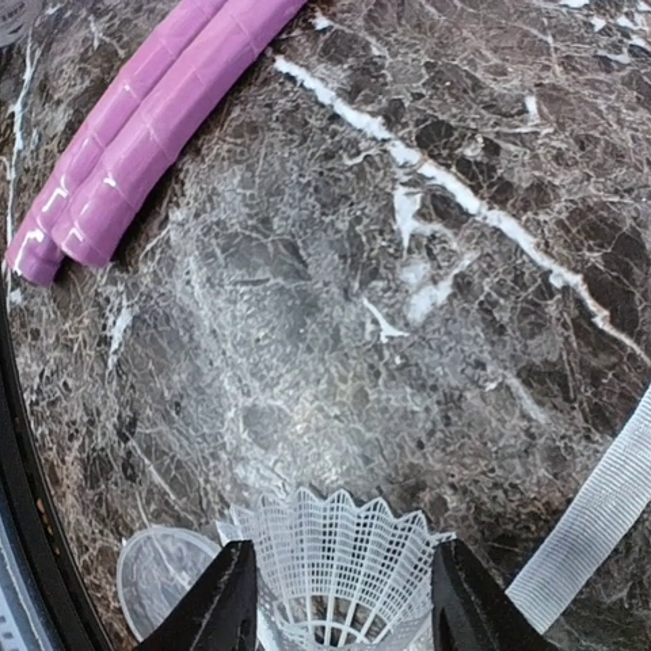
Is the white shuttlecock at x=345, y=568 within reach for the gripper fingertips if they can only go 0.065 m in a straight line? Yes or no?
Answer:
Yes
In this frame, does nudging the gripper right put more distance between it and the white strap at x=648, y=446? Yes or no?
Answer:
No
The white strap at x=648, y=446 stays where it is. Does the white shuttlecock at x=345, y=568 need to move up or down in the image to get there?
Answer:
Up
